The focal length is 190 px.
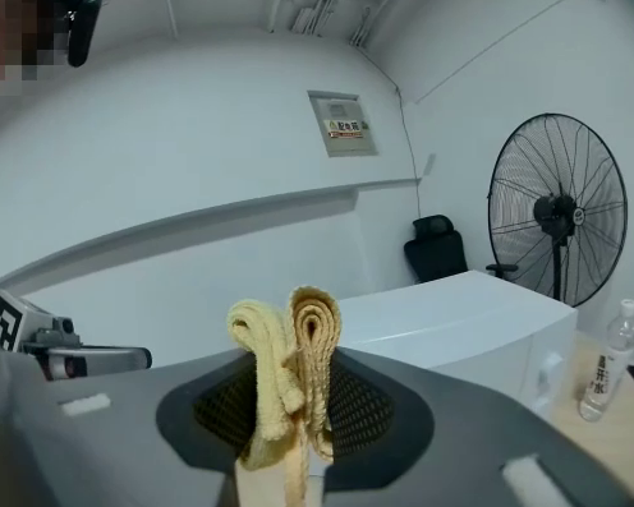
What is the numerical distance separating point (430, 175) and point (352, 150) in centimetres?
72.9

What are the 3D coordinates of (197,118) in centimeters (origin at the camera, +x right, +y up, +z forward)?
(-69.4, 81.6, 88.4)

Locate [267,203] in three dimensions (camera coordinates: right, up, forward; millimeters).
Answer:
(-308, 317, 1171)

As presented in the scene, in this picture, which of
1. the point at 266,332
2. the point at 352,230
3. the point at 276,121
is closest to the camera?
the point at 266,332

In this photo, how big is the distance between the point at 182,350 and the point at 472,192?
2.234 m

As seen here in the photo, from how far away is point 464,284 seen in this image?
14.54 inches

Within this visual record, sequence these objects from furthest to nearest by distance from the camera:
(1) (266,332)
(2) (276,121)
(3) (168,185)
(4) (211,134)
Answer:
(2) (276,121) → (4) (211,134) → (3) (168,185) → (1) (266,332)

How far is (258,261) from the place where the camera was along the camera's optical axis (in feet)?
3.755

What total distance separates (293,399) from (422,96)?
6.673ft

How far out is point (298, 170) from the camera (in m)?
1.105

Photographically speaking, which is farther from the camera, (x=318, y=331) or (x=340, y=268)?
(x=340, y=268)

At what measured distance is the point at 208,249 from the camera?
1.035 m

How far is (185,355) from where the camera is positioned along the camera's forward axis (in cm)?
93.7

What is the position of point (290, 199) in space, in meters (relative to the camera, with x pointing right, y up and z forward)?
(-0.170, 0.355, 1.236)

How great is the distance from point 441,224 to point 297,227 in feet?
3.577

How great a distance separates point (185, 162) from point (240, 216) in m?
0.447

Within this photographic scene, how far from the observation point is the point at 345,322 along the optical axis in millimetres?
358

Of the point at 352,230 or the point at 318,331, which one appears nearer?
the point at 318,331

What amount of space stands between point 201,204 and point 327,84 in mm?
1303

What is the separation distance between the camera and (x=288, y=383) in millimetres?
78

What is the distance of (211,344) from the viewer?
3.295ft

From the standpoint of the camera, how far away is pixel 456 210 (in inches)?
53.06

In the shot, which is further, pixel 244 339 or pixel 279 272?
pixel 279 272
